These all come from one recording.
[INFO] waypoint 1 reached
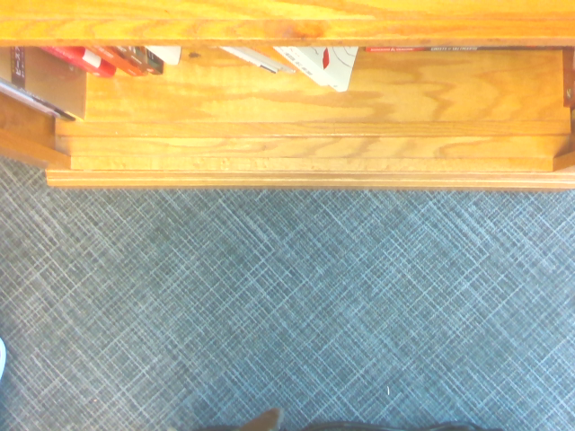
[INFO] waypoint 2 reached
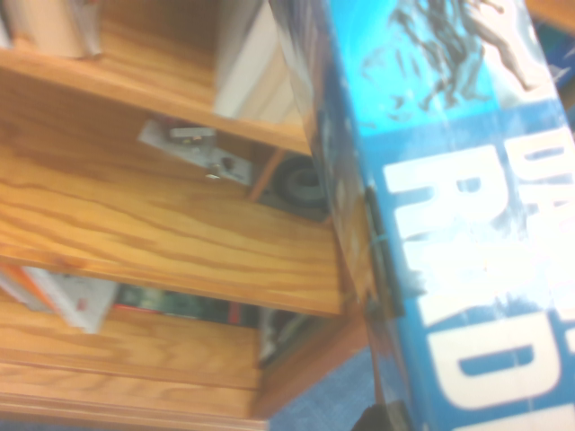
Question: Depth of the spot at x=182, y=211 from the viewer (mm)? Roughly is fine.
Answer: ~771 mm.

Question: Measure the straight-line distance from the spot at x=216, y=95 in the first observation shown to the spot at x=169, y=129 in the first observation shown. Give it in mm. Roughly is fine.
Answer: ~80 mm.

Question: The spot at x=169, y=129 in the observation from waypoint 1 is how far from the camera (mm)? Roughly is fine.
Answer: ~758 mm.

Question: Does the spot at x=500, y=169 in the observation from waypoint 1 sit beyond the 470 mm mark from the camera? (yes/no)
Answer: Yes.

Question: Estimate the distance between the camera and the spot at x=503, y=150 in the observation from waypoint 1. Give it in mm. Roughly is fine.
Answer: ~748 mm.

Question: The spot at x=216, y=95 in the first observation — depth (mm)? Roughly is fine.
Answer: ~755 mm.

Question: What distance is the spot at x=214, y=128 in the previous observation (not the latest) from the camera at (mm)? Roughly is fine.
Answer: ~755 mm.

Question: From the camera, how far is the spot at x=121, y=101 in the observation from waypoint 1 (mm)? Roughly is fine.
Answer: ~755 mm.

